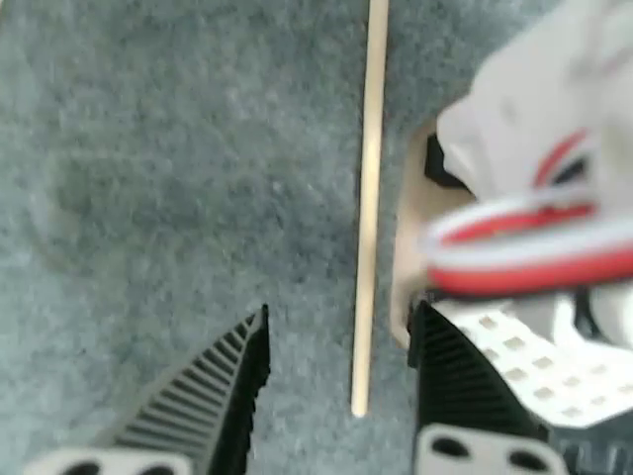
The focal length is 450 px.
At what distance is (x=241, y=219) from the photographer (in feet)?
0.501

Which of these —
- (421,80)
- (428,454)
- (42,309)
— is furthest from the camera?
(42,309)

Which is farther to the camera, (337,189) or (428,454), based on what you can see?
(337,189)

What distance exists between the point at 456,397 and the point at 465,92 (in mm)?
95

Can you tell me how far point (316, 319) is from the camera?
0.511 ft

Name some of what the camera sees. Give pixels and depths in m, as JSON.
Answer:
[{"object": "single chopstick", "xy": [368, 198], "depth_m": 0.145}]

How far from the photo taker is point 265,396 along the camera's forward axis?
16.2 cm

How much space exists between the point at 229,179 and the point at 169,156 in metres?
0.022

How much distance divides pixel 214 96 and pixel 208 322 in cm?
7.8

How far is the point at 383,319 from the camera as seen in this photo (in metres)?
0.153

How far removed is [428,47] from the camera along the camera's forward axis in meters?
0.140

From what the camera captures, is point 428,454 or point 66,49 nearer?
point 428,454

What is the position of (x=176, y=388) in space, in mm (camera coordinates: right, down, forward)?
(-28, 30, 91)

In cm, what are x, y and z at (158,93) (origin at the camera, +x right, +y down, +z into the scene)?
(-5.2, -4.9, 14.9)

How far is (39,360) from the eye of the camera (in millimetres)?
167

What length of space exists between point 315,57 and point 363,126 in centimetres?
2.6

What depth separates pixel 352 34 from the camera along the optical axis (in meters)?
0.141

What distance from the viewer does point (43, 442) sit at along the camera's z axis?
0.566ft
